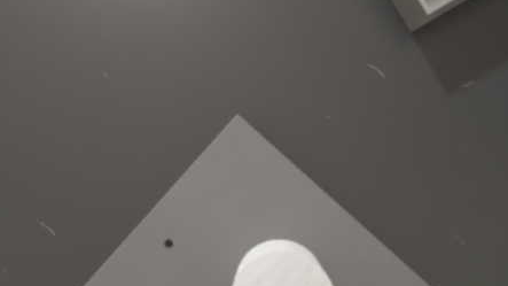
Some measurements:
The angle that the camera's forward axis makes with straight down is 6 deg.
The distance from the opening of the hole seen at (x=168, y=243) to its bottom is 4 mm.
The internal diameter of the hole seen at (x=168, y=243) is 5 mm.
